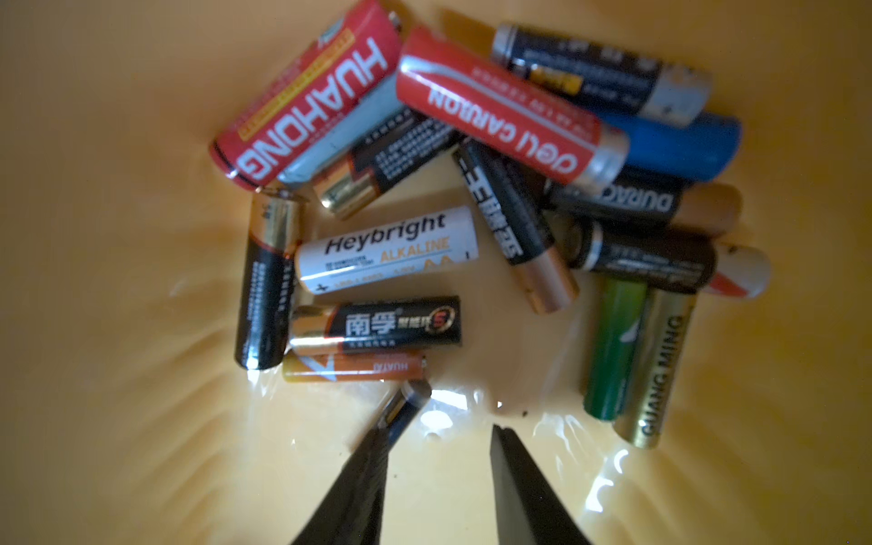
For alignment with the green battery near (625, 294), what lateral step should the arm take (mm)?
Right 54 mm.
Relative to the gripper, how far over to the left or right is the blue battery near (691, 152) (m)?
Right 0.057 m.
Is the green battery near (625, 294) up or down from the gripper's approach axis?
Up.
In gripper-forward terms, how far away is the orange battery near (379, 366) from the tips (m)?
0.009 m.
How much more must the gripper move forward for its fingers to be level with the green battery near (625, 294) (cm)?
1.4 cm.
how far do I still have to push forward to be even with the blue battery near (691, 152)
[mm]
10 mm.
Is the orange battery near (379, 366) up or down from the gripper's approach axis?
Up.
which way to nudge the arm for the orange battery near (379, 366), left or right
Left.
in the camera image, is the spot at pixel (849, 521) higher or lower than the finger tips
Lower.
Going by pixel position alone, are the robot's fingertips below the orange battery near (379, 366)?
Yes.
